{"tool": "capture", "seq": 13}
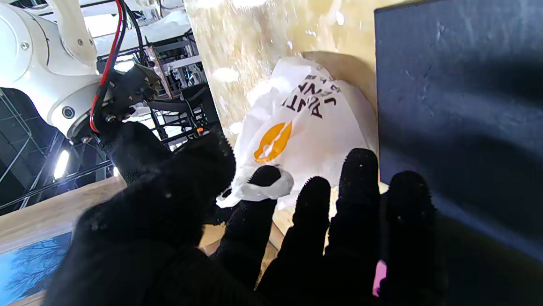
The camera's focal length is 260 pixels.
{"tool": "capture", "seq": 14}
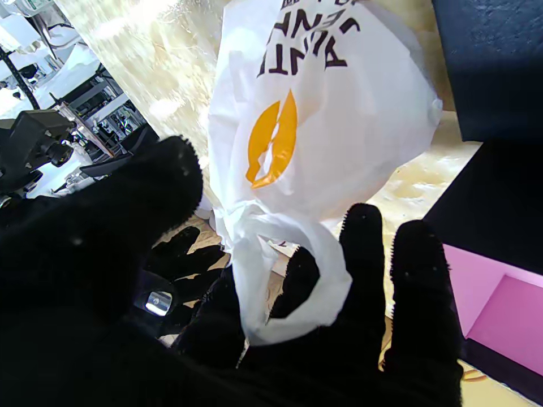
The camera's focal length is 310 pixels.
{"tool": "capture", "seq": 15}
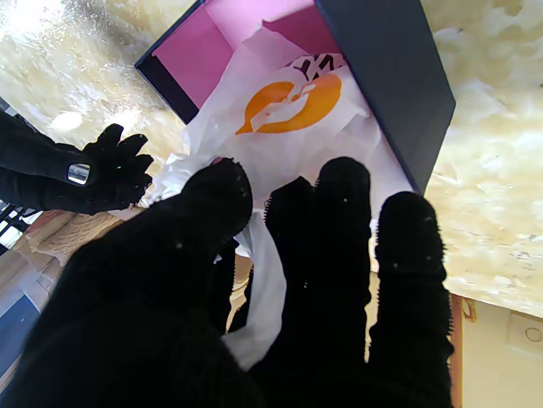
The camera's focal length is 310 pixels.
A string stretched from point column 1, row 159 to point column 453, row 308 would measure 48 cm.
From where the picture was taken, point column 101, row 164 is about 27 cm away.
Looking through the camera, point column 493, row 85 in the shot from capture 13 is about 12 cm away.
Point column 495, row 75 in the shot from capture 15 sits 17 cm from the camera.
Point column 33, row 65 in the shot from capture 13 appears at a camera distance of 24 cm.
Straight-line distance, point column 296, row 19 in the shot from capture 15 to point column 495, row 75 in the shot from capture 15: 11 cm.
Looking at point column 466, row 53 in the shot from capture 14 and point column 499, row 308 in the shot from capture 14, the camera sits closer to point column 466, row 53 in the shot from capture 14.
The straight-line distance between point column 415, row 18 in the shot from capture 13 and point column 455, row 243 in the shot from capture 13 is 14 cm.
